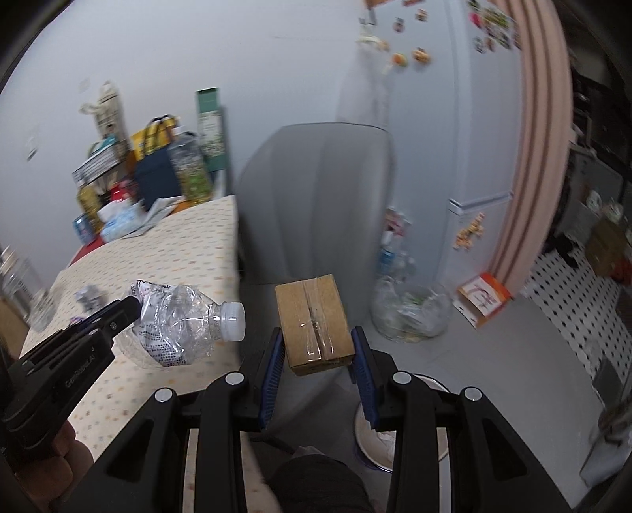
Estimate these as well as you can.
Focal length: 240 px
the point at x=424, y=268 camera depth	41.9 inches
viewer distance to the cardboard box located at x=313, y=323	4.5 inches
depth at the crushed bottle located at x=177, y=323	6.3 inches
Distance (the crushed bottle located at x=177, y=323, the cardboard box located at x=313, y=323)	4.5 inches
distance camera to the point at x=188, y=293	6.9 inches
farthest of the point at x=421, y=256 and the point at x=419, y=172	the point at x=421, y=256
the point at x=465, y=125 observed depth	21.9 inches
